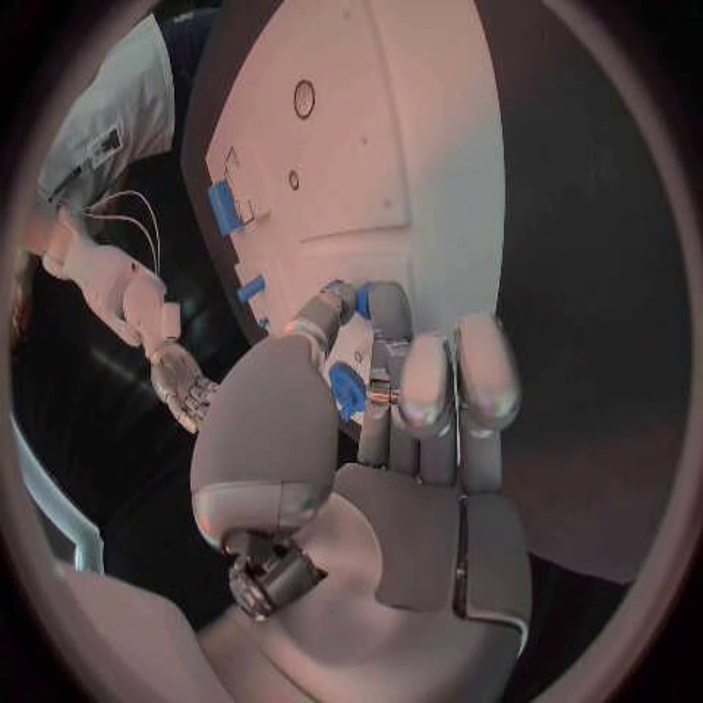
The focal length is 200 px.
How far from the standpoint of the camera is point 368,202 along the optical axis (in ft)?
0.352

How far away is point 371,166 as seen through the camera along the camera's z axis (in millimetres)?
94

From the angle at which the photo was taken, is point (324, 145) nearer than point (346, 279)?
Yes

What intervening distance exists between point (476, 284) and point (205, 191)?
49.5 centimetres

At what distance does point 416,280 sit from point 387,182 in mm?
52

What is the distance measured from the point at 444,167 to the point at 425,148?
1.3cm

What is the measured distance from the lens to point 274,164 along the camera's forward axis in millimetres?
135

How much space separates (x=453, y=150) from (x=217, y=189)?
274 millimetres

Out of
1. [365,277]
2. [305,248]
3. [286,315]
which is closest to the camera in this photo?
[365,277]

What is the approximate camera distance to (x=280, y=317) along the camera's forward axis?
0.278m

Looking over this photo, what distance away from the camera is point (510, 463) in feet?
0.468

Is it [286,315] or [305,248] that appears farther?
[286,315]

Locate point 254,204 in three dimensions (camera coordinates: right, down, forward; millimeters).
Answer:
(-103, -123, 170)

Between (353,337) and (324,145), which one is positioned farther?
(353,337)

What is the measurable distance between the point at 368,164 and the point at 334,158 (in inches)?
1.01

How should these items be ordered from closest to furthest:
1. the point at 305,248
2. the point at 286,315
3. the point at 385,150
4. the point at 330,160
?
the point at 385,150
the point at 330,160
the point at 305,248
the point at 286,315

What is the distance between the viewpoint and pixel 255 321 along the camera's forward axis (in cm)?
42.1

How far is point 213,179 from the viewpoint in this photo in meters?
0.238

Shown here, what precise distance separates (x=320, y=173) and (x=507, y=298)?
0.444 ft

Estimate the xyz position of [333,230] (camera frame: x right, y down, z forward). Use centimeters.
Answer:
(-1.5, -7.1, 13.5)

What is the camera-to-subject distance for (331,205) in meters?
0.125

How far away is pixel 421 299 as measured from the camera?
12.6cm

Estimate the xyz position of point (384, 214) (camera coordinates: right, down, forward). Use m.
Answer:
(0.018, -0.065, 0.105)
